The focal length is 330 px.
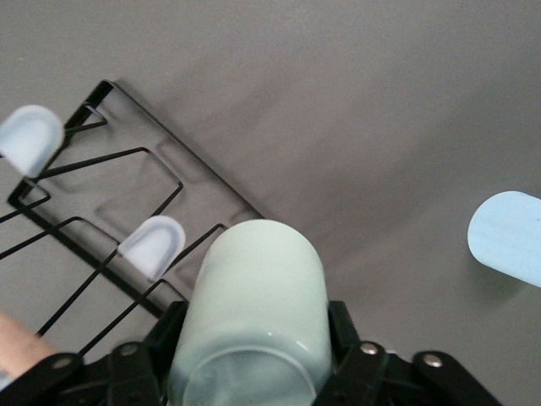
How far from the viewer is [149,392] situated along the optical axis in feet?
0.28

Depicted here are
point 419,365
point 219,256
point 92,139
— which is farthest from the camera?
point 92,139

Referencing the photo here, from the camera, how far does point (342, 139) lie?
281 mm

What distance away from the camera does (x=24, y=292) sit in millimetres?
288

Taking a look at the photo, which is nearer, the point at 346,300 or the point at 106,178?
the point at 106,178

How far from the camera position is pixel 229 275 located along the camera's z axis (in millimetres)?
134

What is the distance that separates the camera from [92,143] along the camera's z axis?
0.27m

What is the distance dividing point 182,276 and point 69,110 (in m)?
0.17

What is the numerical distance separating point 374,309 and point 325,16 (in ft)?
0.87

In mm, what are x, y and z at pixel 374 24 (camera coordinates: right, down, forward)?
(82, -146, 263)

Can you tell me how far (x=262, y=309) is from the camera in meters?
0.11

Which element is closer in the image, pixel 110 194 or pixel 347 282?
pixel 110 194

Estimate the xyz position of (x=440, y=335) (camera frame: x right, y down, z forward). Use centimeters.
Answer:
(17.1, 13.3, 32.9)

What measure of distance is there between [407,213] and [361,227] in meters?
0.04

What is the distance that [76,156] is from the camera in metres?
0.27

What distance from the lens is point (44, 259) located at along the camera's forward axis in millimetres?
284

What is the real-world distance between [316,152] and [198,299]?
18.5 cm

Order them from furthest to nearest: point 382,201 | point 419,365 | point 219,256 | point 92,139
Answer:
point 382,201 > point 92,139 > point 219,256 > point 419,365

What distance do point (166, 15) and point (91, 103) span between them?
9.1cm

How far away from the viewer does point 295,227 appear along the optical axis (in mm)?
295

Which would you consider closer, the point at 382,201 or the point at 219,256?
the point at 219,256

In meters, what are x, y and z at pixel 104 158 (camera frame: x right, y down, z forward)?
(-0.139, -0.038, 0.268)

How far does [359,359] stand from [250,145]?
0.20 m
